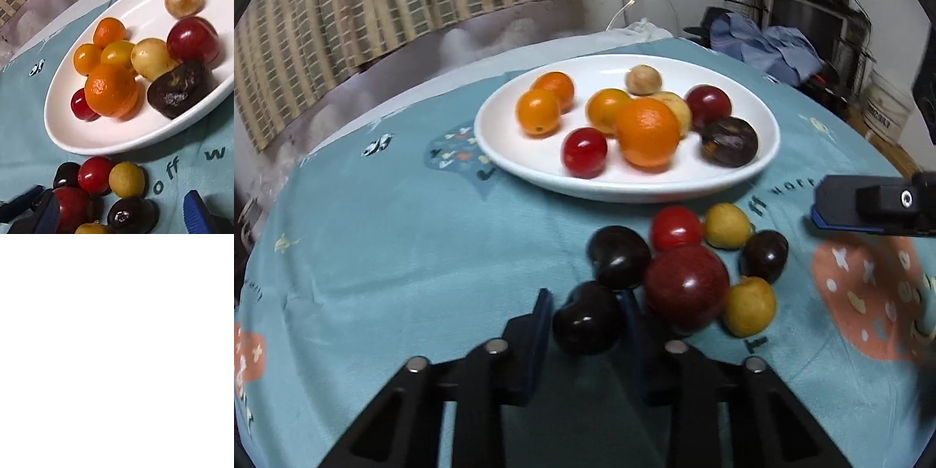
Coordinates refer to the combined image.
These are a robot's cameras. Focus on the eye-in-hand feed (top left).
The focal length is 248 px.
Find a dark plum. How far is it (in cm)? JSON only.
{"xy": [181, 87], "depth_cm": 15.2}
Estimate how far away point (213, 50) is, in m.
0.17
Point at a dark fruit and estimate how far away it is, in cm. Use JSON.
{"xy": [131, 216], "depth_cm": 14.3}
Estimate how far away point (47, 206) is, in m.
0.10
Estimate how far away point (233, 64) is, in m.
0.17
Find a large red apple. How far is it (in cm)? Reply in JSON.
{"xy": [72, 205], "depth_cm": 17.1}
